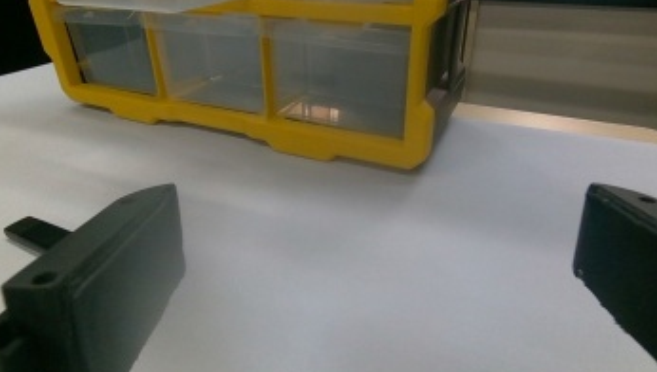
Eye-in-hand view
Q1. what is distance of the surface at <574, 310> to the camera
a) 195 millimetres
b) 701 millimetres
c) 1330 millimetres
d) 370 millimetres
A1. a)

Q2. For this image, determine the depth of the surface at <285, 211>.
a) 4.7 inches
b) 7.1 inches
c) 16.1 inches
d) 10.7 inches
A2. d)

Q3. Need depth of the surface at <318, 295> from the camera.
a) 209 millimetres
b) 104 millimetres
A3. a)

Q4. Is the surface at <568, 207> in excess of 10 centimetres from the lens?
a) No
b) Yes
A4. b)

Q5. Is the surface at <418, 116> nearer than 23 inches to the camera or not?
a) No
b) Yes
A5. b)

